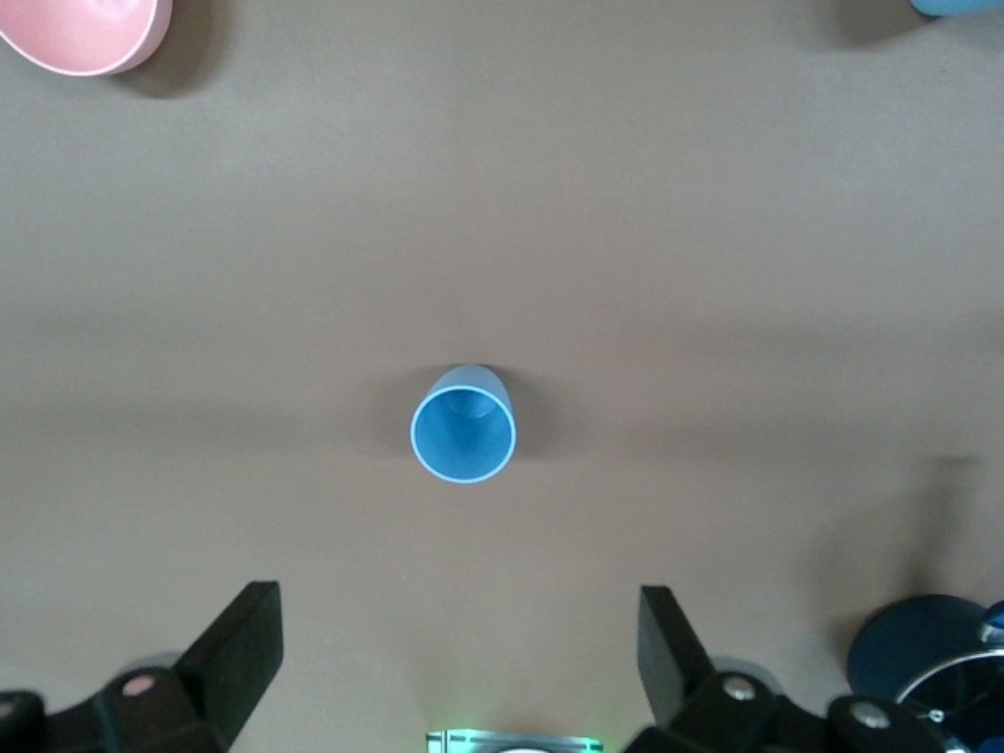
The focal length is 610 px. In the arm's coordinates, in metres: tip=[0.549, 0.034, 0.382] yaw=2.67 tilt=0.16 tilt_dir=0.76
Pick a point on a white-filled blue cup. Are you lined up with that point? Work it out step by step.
White-filled blue cup: at (461, 424)
Spot straight below the gripper: (513, 328)
Offset right in the image ~ -0.046 m
Offset up in the image ~ -0.085 m
Image right, in the arm's axes = (cos(yaw), sin(yaw)) = (cos(2.67), sin(2.67)) = (-0.891, 0.454)
Image up, in the arm's axes = (-sin(yaw), cos(yaw)) = (-0.454, -0.891)
Move = offset right * image right + offset up * image up = -0.046 * (-0.891, 0.454) + (-0.085) * (-0.454, -0.891) = (0.080, 0.055) m
Target = tip + move = (0.549, 0.034) + (0.080, 0.055) = (0.629, 0.089) m
Length of the move = sqrt(0.080**2 + 0.055**2) = 0.097 m
Lined up (within 0.02 m)? 0.097 >= 0.02, so no
